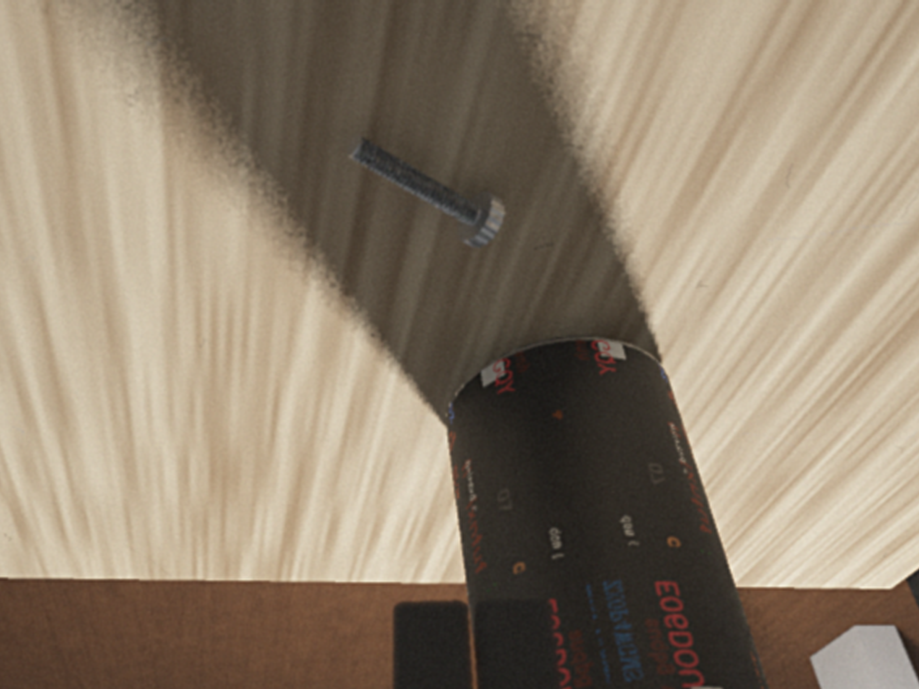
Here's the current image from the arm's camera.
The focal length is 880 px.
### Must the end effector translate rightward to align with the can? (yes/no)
Yes.

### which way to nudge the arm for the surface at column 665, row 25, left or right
Right.

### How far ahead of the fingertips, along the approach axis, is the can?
3.3 centimeters.

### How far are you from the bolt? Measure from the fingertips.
9.9 centimeters.

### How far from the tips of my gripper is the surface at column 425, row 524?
18.8 centimeters.

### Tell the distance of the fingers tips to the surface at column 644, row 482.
9.4 centimeters.

